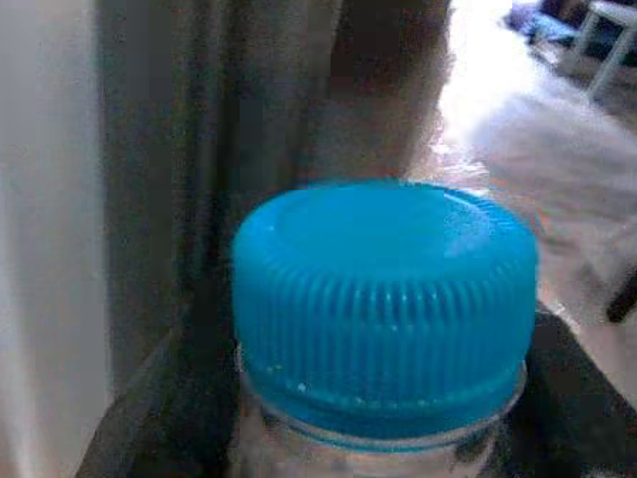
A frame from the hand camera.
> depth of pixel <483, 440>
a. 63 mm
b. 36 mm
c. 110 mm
a.
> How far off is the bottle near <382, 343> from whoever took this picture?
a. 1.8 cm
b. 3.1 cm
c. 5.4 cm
c.
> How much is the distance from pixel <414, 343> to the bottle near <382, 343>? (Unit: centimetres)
0.3 cm
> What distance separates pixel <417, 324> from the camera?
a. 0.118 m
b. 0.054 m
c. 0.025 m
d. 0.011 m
b.
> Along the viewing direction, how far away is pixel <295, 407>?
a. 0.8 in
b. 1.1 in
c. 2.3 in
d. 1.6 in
c.
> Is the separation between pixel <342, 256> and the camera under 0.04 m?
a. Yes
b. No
b.
